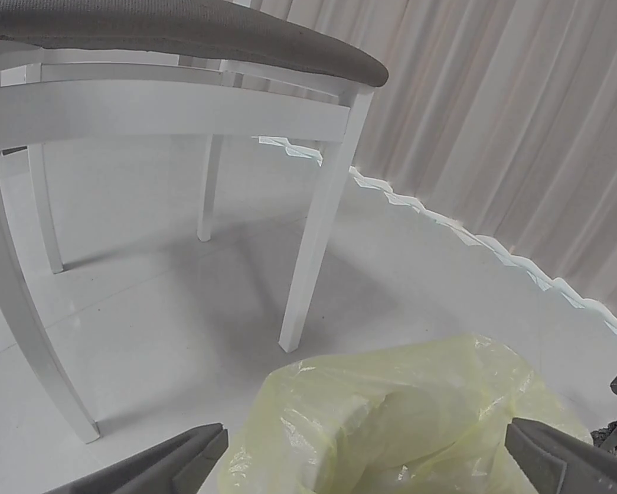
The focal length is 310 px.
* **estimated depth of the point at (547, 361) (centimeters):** 61.3
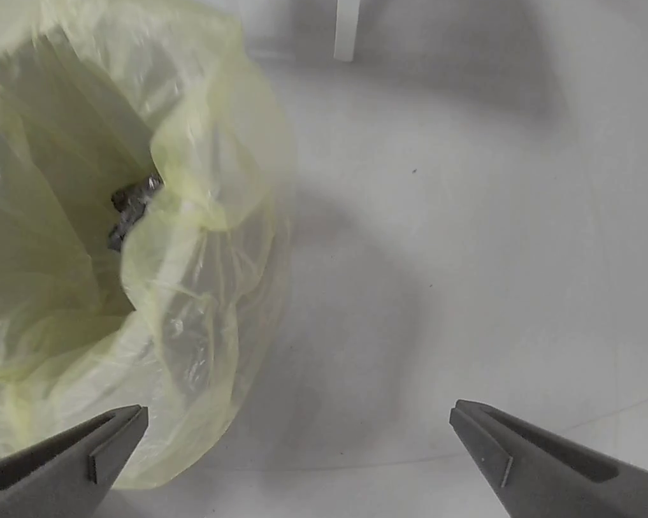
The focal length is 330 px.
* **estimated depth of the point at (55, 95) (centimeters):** 16.7
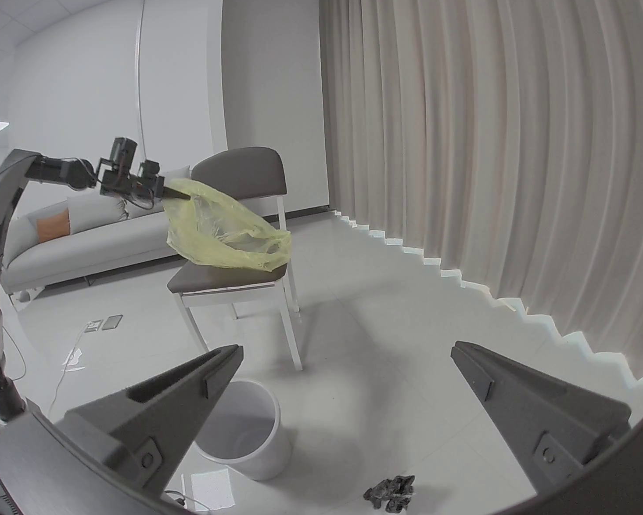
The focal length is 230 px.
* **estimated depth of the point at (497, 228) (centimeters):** 92.7
